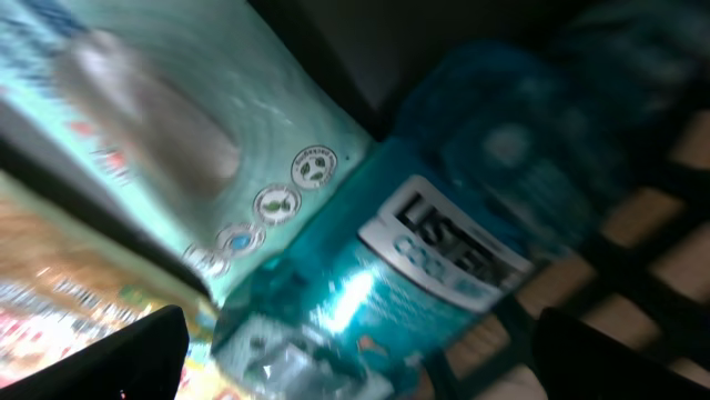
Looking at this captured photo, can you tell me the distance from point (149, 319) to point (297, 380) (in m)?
0.059

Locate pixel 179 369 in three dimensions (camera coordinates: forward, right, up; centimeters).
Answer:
(9.4, -4.7, -4.4)

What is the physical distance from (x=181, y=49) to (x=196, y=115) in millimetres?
19

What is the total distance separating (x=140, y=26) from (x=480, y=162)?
104mm

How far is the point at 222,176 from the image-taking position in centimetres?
12.1

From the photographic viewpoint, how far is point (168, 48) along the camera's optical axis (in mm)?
103

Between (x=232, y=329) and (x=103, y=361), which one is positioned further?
(x=232, y=329)

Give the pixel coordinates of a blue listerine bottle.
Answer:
(433,267)

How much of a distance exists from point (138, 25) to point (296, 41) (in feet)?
0.146

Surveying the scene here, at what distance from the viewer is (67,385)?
0.060 meters

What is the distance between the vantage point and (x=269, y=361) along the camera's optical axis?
12.3cm

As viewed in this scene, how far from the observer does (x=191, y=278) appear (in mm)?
134

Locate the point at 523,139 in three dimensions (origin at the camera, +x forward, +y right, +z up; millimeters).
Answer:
(106, 49, 18)

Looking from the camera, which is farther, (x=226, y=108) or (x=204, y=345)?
(x=204, y=345)

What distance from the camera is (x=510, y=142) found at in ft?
0.349

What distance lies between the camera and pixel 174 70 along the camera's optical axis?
0.346 feet

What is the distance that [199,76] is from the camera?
10.7 centimetres

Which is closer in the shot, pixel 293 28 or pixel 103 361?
pixel 103 361
